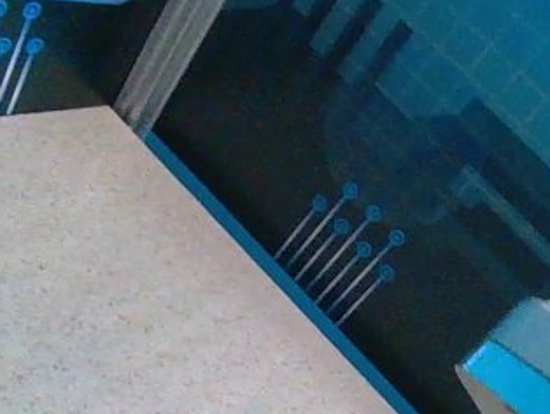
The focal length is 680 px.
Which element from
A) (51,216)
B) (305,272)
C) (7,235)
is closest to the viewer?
(7,235)

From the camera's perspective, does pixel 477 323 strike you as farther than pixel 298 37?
No

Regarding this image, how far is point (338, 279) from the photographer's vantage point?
789 mm

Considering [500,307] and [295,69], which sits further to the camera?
[295,69]

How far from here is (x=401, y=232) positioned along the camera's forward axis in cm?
73.6

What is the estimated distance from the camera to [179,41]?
2.676 feet

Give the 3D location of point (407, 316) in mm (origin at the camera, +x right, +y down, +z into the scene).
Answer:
(149, 123, 750)

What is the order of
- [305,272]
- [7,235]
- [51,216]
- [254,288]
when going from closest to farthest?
[7,235], [51,216], [254,288], [305,272]

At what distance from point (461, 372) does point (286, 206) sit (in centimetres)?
67.6

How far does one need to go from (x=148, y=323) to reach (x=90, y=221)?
5.01 inches

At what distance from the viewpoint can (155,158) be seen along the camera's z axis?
832 mm

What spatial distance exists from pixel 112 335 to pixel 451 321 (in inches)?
13.99

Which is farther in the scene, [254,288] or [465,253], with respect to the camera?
[254,288]

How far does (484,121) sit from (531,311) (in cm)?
56.4

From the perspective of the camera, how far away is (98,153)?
778 mm

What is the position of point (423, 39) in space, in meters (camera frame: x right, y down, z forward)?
(0.147, -0.164, 0.684)

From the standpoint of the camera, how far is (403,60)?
69.9 centimetres

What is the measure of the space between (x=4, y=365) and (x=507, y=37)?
51.8cm

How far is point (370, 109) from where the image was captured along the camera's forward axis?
0.728 m

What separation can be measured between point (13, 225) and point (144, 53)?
28.8 cm

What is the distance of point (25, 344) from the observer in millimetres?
543

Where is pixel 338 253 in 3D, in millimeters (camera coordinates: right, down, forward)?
(74, 54, 782)

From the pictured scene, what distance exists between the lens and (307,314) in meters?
0.789
